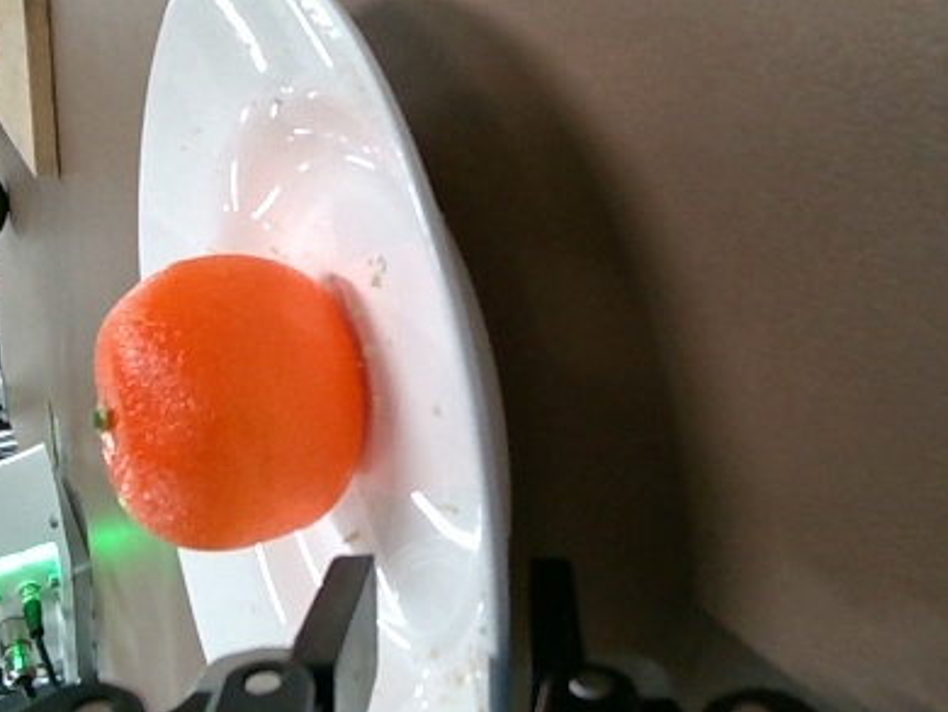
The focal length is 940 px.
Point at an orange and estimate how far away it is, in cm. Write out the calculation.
Pixel: (229, 356)
Edge pixels: (225, 255), (240, 546)
Size in the image = √((240 - 225)² + (546 - 255)²) = 291 px
Physical size ≈ 7.0 cm
Distance = focal length · physical size / size in the image = 940 · 7.0 / 291 = 22.6 cm
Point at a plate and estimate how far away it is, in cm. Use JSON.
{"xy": [278, 154], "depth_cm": 25.3}
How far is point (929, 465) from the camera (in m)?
0.113
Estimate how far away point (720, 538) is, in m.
0.144
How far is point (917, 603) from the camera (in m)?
0.116
